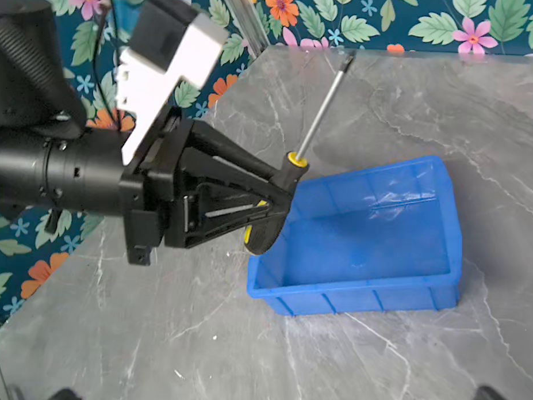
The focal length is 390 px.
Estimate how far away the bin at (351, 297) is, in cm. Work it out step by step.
Real size ≈ 13.7 cm
Edge pixels: (351, 172), (356, 311)
Apparent size = √((356 - 351)² + (311 - 172)²) = 139 px
Distance = focal length · real size / apparent size = 390 · 13.7 / 139 = 38.4 cm
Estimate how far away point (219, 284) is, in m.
0.49
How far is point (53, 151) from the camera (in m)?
0.24
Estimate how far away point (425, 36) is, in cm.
61.0
